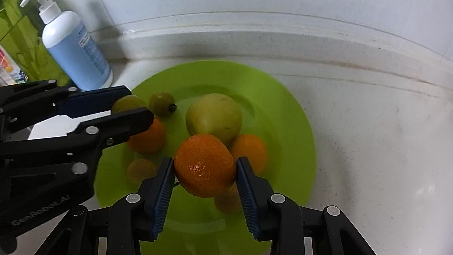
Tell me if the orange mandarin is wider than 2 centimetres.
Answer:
yes
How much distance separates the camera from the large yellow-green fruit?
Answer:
approximately 15.2 centimetres
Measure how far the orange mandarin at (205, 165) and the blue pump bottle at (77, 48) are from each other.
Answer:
approximately 21.3 centimetres
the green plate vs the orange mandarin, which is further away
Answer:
the green plate
